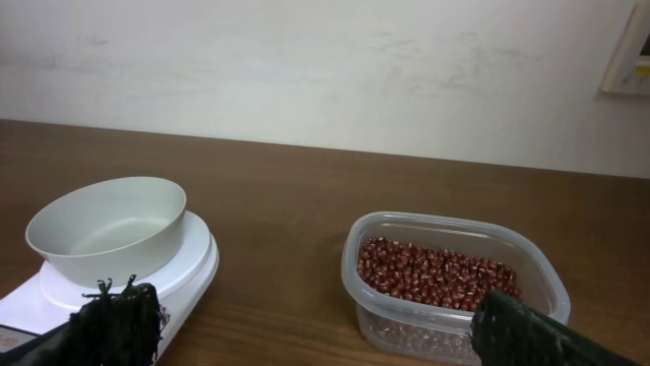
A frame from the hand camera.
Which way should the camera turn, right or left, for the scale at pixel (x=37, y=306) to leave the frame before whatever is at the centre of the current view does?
right

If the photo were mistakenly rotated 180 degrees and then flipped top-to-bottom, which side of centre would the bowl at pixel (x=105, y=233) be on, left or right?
right

